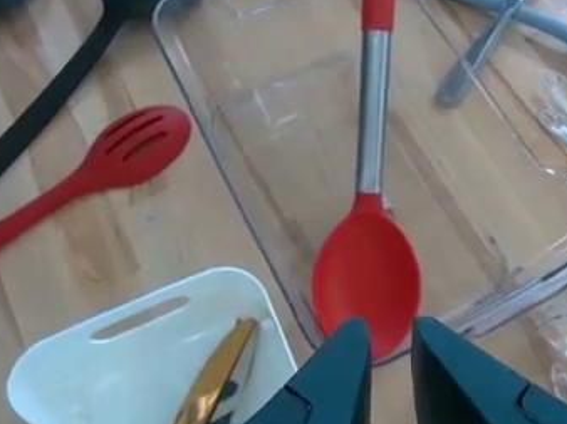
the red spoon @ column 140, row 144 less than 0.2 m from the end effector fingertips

no

